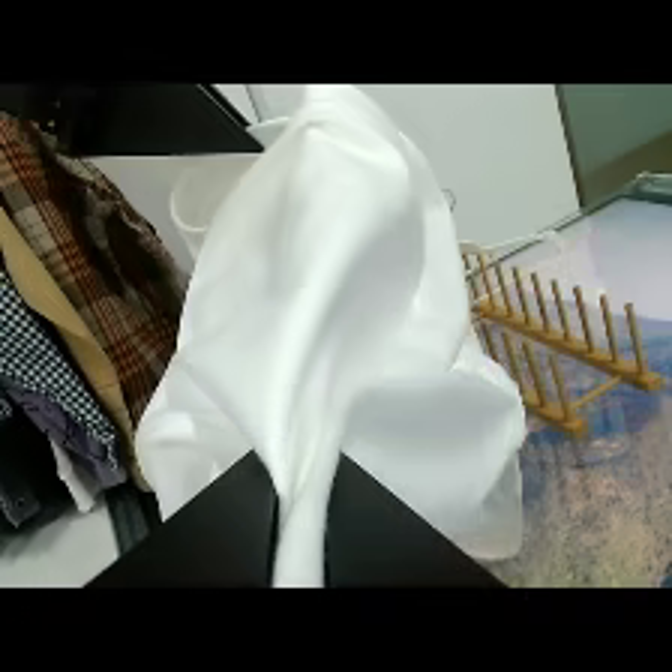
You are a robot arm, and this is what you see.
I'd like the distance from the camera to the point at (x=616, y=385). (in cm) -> 69.9 cm
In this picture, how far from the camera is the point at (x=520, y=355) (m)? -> 0.786 m
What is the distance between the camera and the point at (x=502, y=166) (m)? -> 1.164 m
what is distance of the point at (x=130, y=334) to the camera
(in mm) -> 941 mm
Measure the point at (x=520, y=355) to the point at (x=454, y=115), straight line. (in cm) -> 51.6 cm
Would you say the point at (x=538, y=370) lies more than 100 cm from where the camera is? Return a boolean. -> False
